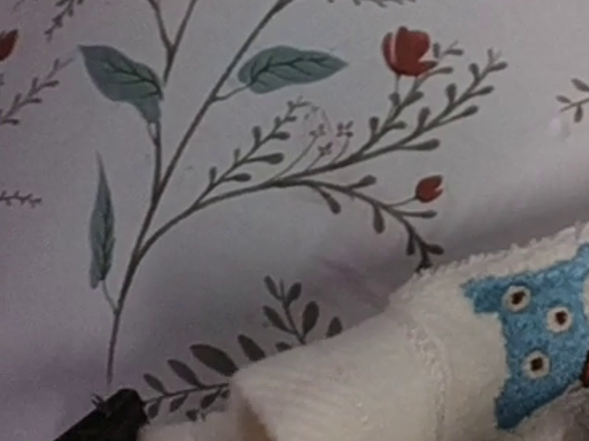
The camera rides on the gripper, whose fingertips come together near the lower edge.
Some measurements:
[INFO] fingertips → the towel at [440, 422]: 1.4 cm
